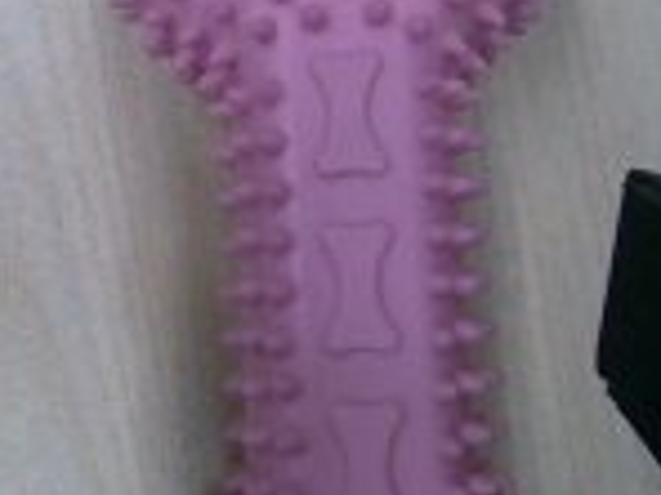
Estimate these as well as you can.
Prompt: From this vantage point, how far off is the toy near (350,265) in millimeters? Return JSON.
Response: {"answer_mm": 118}

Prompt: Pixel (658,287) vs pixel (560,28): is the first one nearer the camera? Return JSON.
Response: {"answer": true}

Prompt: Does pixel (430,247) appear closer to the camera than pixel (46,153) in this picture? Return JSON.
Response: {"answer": true}

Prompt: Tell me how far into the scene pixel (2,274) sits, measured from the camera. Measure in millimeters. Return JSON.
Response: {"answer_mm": 142}

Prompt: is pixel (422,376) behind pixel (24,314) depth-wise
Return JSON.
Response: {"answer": false}

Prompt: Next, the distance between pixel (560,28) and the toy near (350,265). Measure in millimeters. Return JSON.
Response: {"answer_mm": 55}

